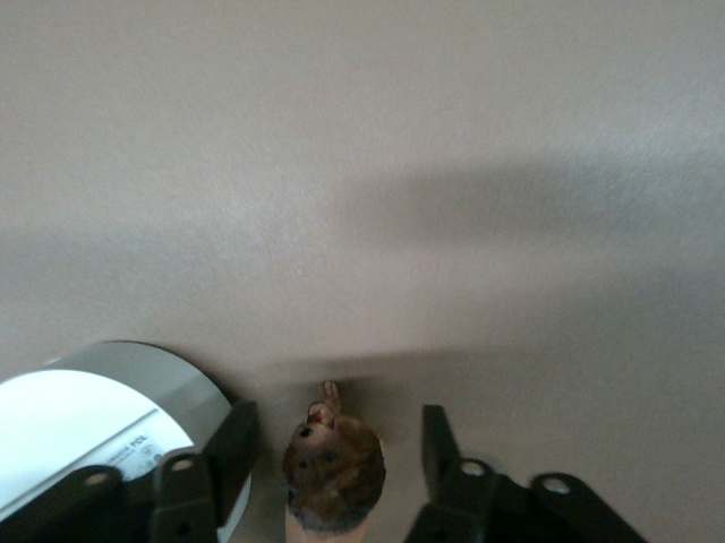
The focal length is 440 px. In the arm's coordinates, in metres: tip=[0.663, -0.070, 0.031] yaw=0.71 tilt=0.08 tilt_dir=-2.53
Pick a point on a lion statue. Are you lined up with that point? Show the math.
Lion statue: at (331, 464)
Spot straight below the gripper: (338, 442)
Offset right in the picture ≈ 0.003 m
Offset up in the picture ≈ 0.008 m (measured in the arm's xy plane; from this camera angle, the point appears below the landing spot)
Picture right, in the arm's axes = (cos(yaw), sin(yaw)) = (cos(0.71), sin(0.71)) = (0.758, 0.652)
Picture up, in the arm's axes = (-sin(yaw), cos(yaw)) = (-0.652, 0.758)
Move = offset right × picture right + offset up × picture up = 0.003 × (0.758, 0.652) + 0.008 × (-0.652, 0.758) = (-0.003, 0.008) m
Target = tip + move = (0.663, -0.070) + (-0.003, 0.008) = (0.660, -0.062) m
Length of the move = √((-0.003)² + 0.008²) = 0.009 m
Lined up (within 0.02 m)? 0.009 < 0.02, so yes
